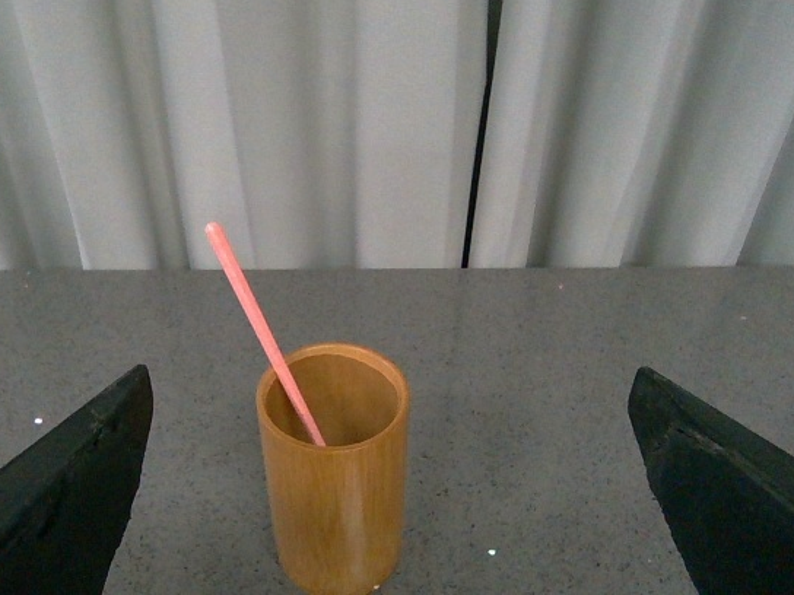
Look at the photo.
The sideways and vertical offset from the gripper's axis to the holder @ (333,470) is 0.8 centimeters left and 16.5 centimeters down.
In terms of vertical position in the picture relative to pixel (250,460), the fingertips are further up.
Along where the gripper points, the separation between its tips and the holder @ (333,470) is 11.7 centimeters.
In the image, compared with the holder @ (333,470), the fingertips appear higher.
